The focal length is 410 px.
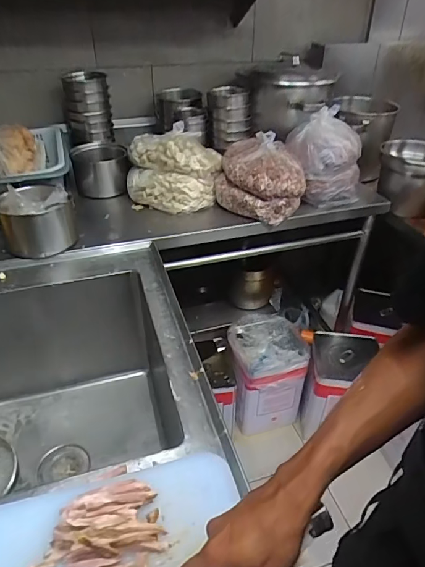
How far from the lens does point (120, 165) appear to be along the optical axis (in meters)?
1.344

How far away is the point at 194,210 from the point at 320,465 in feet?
3.204

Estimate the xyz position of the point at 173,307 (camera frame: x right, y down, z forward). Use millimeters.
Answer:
(-87, 55, 917)

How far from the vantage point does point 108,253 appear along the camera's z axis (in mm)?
1100

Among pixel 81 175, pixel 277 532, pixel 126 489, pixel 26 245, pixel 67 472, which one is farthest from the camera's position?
pixel 81 175

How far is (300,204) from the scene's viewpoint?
124.2cm

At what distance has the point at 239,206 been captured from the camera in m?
1.217

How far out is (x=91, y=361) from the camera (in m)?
1.176

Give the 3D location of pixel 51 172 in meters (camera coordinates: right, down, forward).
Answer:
(-0.448, -0.310, 1.139)

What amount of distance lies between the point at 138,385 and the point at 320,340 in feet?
2.492

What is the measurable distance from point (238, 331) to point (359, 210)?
1.992ft

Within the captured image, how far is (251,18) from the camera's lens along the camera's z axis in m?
1.499

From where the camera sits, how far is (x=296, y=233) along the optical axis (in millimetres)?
1290

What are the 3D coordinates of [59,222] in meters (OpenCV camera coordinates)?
(-0.401, -0.160, 1.074)

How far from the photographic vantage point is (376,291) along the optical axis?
1700 mm

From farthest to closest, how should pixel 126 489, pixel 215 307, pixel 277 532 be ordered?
pixel 215 307, pixel 126 489, pixel 277 532

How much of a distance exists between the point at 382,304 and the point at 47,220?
1326mm

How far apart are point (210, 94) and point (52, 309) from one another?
93.7 centimetres

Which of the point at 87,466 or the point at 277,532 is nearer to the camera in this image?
the point at 277,532

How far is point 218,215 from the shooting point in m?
1.237

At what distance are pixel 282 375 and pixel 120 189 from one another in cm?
84.4
